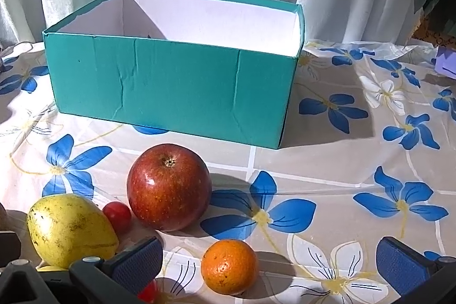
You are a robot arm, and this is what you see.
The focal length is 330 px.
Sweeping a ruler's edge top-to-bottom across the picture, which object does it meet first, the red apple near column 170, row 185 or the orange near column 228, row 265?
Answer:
the red apple
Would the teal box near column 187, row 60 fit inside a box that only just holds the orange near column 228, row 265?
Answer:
no
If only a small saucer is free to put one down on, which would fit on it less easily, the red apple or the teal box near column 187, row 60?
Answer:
the teal box
